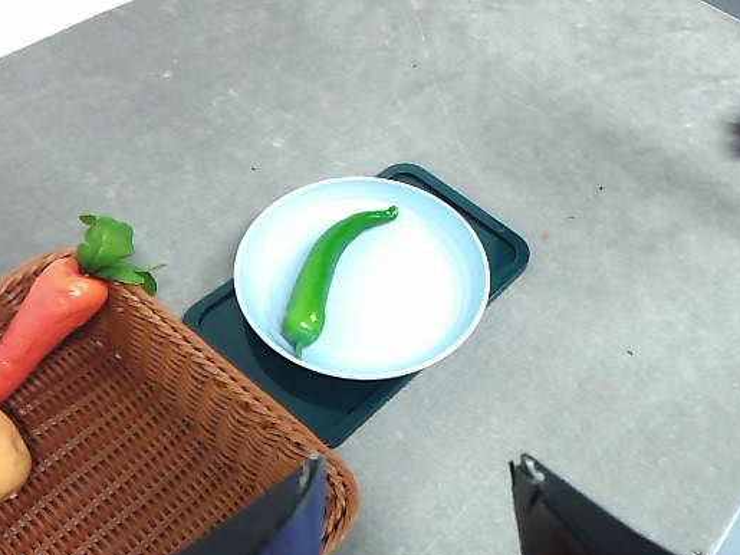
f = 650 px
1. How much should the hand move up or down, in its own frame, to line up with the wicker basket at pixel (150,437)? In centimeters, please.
14 cm down.
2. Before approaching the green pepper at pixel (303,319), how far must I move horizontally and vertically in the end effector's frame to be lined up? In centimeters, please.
9 cm to the left, 8 cm down.
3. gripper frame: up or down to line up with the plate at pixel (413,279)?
Down.
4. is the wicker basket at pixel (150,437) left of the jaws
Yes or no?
Yes.
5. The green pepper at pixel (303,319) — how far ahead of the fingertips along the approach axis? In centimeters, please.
34 cm.
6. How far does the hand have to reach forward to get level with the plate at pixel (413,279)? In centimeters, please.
41 cm.
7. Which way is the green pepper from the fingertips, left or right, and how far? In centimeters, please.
9 cm to the left.
